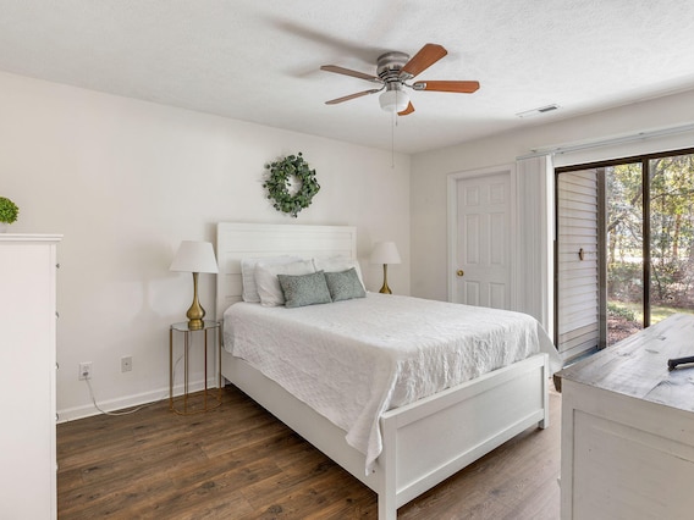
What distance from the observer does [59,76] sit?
260 cm

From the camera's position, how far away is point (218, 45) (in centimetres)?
221

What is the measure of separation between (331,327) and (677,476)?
165cm

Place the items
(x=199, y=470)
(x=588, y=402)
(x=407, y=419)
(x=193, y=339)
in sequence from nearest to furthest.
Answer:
(x=588, y=402)
(x=407, y=419)
(x=199, y=470)
(x=193, y=339)

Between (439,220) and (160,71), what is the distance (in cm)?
330

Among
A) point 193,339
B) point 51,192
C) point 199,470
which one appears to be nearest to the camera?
point 199,470

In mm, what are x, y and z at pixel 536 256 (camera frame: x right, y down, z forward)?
(1870, -30, 3675)

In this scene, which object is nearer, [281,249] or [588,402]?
[588,402]

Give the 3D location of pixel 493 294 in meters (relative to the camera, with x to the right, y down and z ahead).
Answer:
(1.62, 0.39, 4.15)

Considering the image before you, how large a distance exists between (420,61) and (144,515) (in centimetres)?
261

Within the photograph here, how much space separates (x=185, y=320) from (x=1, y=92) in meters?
2.04

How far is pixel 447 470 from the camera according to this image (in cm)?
195

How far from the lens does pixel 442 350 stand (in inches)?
77.2

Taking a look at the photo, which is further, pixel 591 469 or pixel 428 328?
pixel 428 328

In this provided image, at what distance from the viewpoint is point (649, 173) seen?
316 centimetres

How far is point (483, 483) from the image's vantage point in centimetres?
201

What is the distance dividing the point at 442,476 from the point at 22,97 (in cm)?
360

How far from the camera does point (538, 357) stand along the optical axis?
2.53m

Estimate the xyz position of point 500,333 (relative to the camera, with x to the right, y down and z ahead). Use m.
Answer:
(0.94, 0.46, 2.30)

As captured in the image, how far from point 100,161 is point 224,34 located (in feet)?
4.94

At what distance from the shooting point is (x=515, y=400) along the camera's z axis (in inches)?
92.9

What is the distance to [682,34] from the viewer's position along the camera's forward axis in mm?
2064
